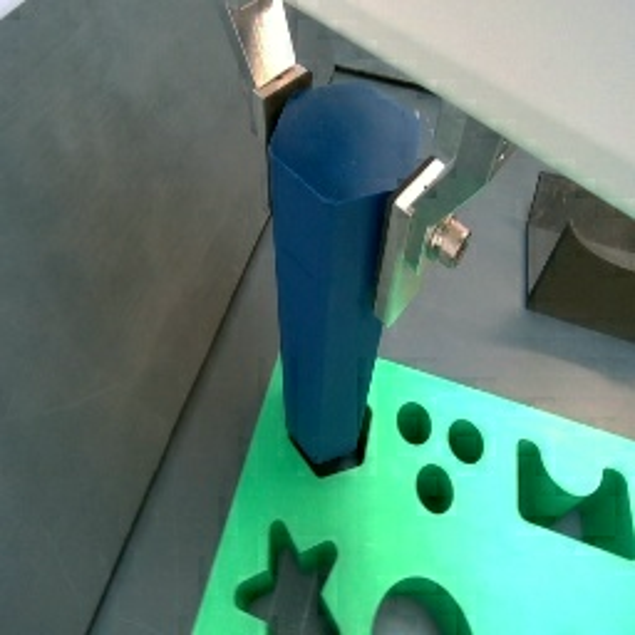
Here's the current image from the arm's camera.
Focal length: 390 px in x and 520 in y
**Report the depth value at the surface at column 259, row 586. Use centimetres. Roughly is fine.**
21

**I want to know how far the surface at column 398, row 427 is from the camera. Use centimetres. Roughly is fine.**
26

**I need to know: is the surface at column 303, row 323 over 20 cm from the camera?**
nope

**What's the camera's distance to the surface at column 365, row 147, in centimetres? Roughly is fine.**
13

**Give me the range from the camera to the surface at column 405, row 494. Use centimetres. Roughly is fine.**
22

